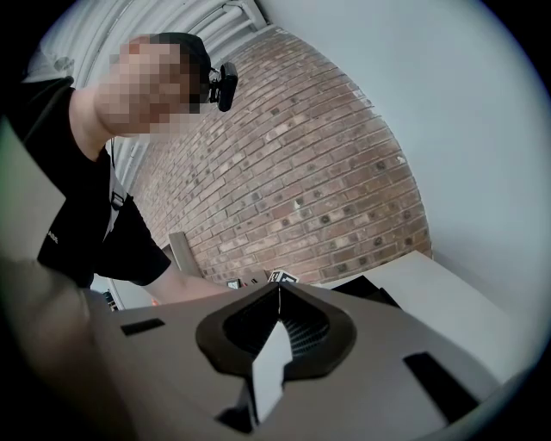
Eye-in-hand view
Pixel <346, 277> is at a depth of 53.0 cm.
The range from the camera to pixel <234, 188> is 66.5 cm.
By my estimate, pixel <341, 257> is 53.3 cm from the camera.
